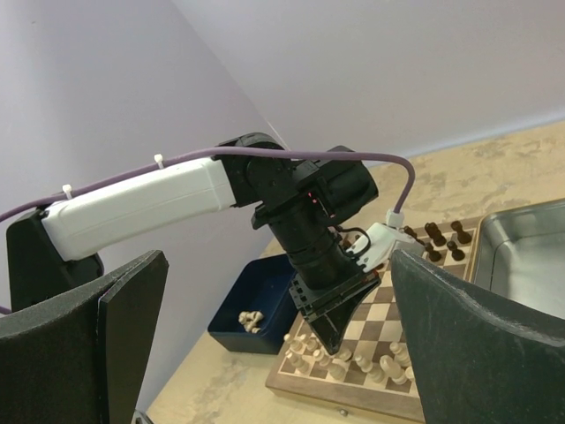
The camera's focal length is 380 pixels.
Point (129, 396) or point (373, 381), farther from camera? Answer in a sentence. My answer is point (373, 381).
What's the straight distance from point (201, 354) over to point (328, 291), in cm? Tell me briefly. 47.9 cm or so.
If you measured from the camera, would point (328, 291) or point (41, 320) be closer? Answer in a sentence. Point (41, 320) is closer.
between point (464, 18) and point (201, 354) which is further from camera
Answer in a sentence. That would be point (201, 354).
How distant is point (373, 381) from point (100, 359), in cm? Answer in a sentence. They're about 40.9 cm apart.
Depth estimate for point (100, 359), please. I need it in cm. Tell me briefly. Approximately 9.5 cm.
Tell me the distance between point (41, 320) and point (464, 18). I need it in cm. Tell me briefly. 71.0 cm or so.
